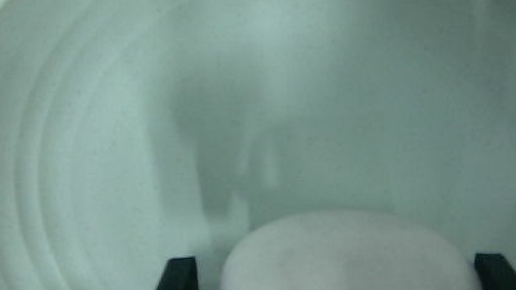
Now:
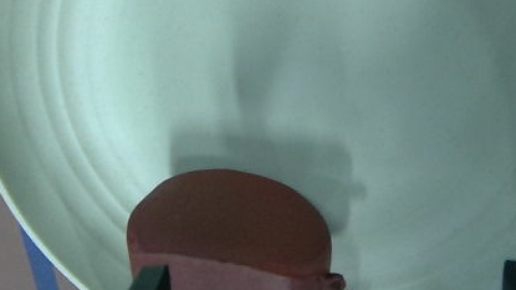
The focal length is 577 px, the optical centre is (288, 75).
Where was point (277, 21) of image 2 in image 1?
[287, 140]
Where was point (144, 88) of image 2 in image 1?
[140, 222]
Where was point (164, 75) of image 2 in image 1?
[162, 206]
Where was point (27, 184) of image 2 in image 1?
out of view
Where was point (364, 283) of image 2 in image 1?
out of view
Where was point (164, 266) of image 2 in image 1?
on the gripper
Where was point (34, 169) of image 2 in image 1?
out of view
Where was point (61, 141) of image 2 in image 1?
out of view
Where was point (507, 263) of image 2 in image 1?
on the gripper
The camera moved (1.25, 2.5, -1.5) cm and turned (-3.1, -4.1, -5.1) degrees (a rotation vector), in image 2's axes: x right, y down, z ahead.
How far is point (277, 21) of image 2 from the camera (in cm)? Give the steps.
In image 1: (287, 140)
Lens distortion: small
Without the rotation = (287, 140) rotated by (3.1, 4.1, 5.1) degrees = (324, 110)
Parallax in y = 110 − 21 = 89 px
Pixels from centre = 110 − 75 = 35 px
Depth = (focal length × move down − pixels from centre × move ahead) / parallax = (577 × 2.5 − 35 × (-1.5)) / 89 = (1442.5 − (-52.5)) / 89 = 1495 / 89 = 16.8 cm
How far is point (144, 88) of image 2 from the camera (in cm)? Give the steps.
In image 1: (140, 222)
Lens distortion: small
Without the rotation = (140, 222) rotated by (3.1, 4.1, 5.1) degrees = (174, 176)
Parallax in y = 176 − 88 = 88 px
Pixels from centre = 176 − 75 = 101 px
Depth = (focal length × move down − pixels from centre × move ahead) / parallax = (577 × 2.5 − 101 × (-1.5)) / 88 = (1442.5 − (-151.5)) / 88 = 1594 / 88 = 18.1 cm
